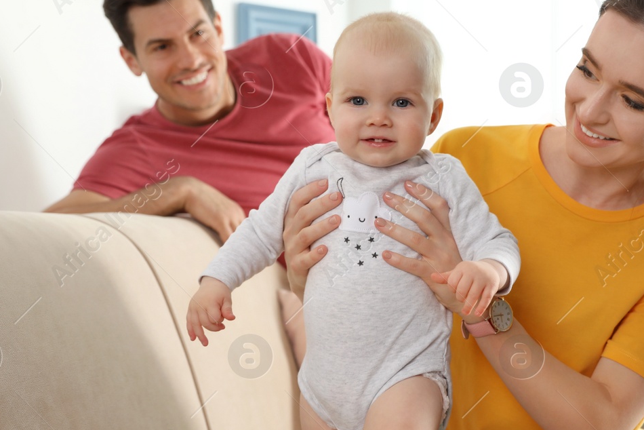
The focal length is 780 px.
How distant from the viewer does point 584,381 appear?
1.17 m

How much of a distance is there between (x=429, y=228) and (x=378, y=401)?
9.6 inches

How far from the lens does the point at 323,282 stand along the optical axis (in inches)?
43.2

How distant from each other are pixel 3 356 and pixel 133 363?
0.84 feet

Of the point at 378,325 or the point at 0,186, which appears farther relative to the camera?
the point at 0,186

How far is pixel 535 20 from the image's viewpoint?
3.34 m

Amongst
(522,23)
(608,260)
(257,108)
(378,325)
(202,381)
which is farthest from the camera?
(522,23)

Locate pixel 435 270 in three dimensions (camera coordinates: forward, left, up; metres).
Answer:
(1.05, -0.15, -0.07)

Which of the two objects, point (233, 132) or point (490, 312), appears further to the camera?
point (233, 132)

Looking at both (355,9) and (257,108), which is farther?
(355,9)

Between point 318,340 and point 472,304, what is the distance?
0.26 meters

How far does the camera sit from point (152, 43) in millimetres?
1989

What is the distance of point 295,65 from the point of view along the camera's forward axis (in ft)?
7.36

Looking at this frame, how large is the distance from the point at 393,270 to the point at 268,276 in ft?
2.73

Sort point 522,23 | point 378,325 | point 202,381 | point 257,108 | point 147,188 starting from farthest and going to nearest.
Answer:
point 522,23 > point 257,108 > point 147,188 > point 202,381 > point 378,325

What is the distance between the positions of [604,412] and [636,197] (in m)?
0.37

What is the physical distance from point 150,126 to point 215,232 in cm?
44

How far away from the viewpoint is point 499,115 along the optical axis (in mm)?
3438

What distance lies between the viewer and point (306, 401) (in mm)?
1137

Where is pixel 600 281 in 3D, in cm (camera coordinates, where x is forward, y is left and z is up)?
(126, -46, -11)

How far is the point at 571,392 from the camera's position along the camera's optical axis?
115 centimetres

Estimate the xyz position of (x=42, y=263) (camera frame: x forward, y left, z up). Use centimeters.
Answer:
(128, 44, -8)

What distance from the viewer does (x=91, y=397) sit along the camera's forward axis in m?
1.22
